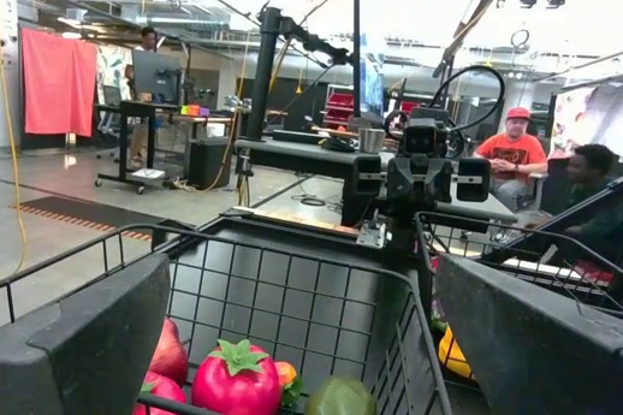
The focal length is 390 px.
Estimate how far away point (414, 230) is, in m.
0.741
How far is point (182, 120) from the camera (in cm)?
499.0
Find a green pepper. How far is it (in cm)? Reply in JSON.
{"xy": [343, 397], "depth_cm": 29.6}
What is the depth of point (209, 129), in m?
5.337
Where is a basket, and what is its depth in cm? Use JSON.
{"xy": [330, 313], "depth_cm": 51.9}
